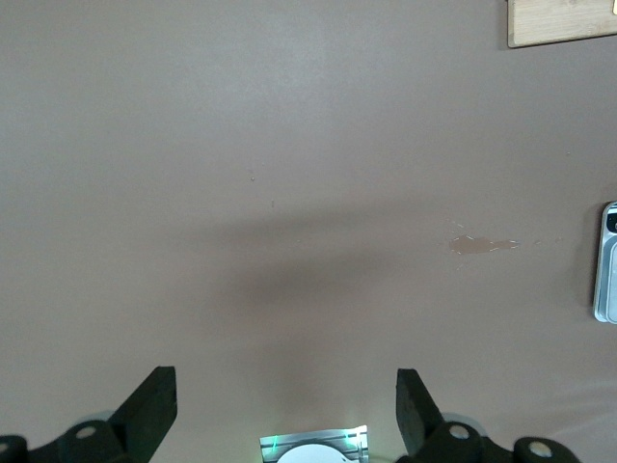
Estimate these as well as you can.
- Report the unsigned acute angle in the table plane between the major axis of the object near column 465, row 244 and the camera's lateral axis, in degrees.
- 1 deg
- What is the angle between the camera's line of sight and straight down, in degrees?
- 15 deg
